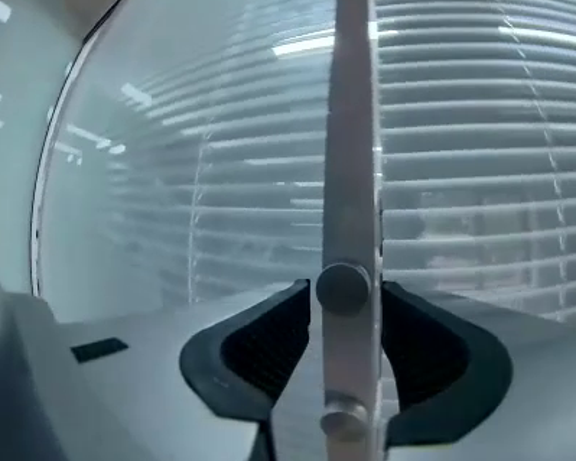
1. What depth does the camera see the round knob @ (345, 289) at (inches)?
4.5
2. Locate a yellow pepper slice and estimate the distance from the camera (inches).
Not in the image.
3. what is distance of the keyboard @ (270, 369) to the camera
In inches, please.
Keyboard not found.
